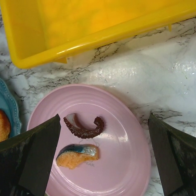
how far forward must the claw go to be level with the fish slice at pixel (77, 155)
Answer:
It's 1.1 cm.
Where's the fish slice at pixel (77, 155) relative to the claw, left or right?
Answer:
It's left for the fish slice at pixel (77, 155).
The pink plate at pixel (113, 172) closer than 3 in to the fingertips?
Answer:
No
